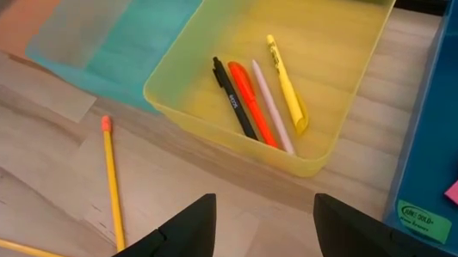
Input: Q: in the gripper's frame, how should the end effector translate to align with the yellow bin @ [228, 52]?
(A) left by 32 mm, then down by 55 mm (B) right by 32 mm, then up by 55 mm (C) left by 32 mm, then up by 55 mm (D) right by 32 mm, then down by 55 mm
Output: (C)
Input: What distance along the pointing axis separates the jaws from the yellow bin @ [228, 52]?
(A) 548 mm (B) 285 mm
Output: (B)
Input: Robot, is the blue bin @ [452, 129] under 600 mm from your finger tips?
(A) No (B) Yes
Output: (B)
